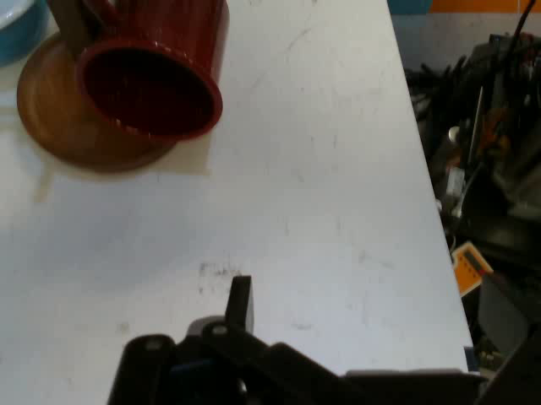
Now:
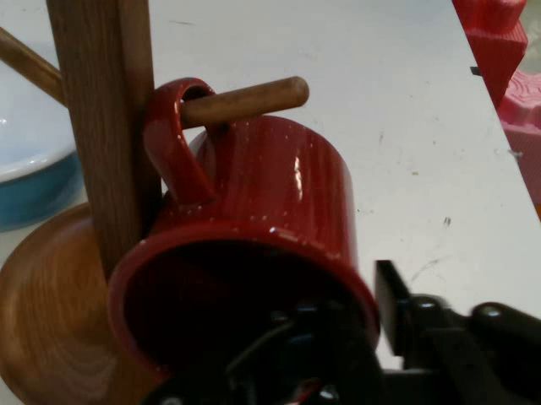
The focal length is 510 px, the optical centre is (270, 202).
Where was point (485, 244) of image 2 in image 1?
[341, 15]
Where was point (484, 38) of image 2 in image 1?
out of view
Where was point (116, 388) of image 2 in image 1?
[110, 145]
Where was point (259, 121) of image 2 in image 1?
out of view
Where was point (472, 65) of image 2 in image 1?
out of view
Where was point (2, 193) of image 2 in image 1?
[0, 39]
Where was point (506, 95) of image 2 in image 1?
out of view
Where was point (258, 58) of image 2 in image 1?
out of view
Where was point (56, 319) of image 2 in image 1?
[61, 114]
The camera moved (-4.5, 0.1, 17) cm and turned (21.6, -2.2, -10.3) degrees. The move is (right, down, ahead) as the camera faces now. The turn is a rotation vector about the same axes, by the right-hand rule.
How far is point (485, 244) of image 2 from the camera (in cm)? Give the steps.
In image 1: (341, 15)
Lens distortion: small
With the camera's turn undone = (341, 15) rotated by (-21.6, 2.2, 10.3) degrees = (371, 230)
Disparity in x = 371 - 485 = -114 px
Pixels from centre = 371 - 270 = 101 px
Depth = (focal length * move right - pixels from centre * move ahead) / disparity = (510 * (-4.5) - 101 * 17) / (-114) = (-2295 - 1717) / (-114) = -4012 / (-114) = 35.2 cm
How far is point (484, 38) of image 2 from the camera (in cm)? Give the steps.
In image 1: out of view, so can't triangulate
Depth ~ 77.1 cm
